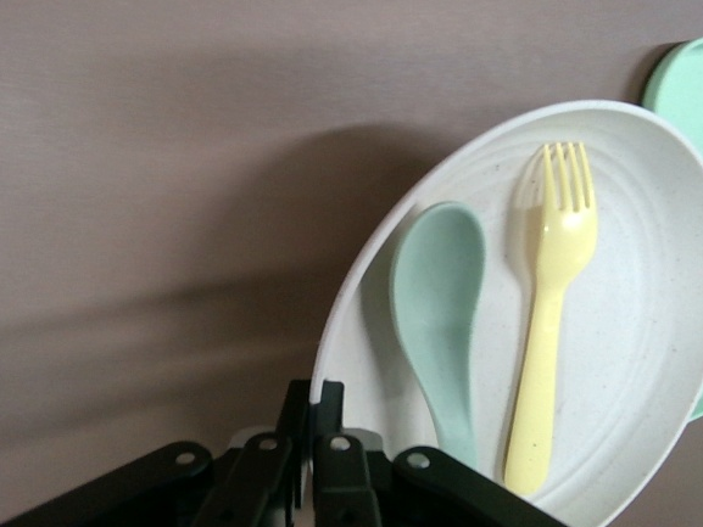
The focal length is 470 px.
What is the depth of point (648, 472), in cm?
22.4
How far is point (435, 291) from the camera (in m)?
0.17
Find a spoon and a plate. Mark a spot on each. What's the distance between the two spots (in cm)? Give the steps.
Spoon: pixel (440, 254), depth ≈ 16.4 cm
Plate: pixel (642, 309), depth ≈ 22.8 cm
Gap in the image plane ≈ 11.5 cm
Depth gap = 22.8 − 16.4 = 6.4 cm
Straight-line distance = √(gap in the image plane² + depth gap²) = √(11.5² + 6.4²) = 13.2 cm
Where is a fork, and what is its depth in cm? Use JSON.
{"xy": [569, 218], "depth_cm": 18.8}
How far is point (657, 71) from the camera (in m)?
0.26
